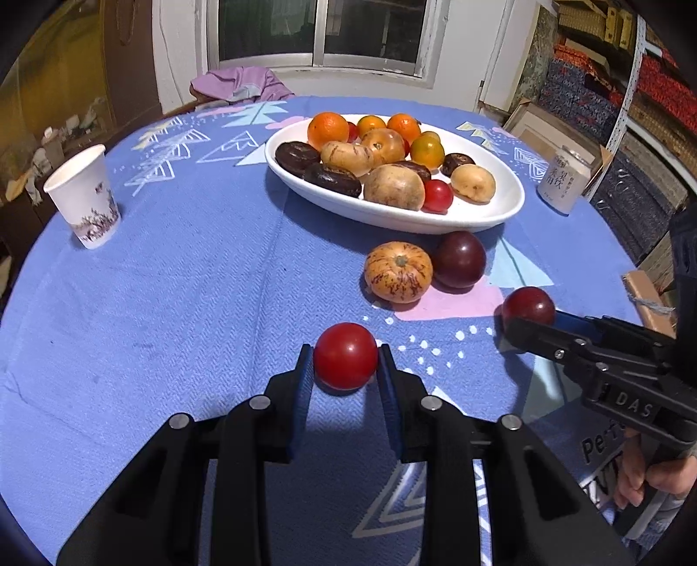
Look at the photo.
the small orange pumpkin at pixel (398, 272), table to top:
30 millimetres
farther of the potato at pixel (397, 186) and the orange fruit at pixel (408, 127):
the orange fruit
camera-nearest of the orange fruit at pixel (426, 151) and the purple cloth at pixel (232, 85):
the orange fruit
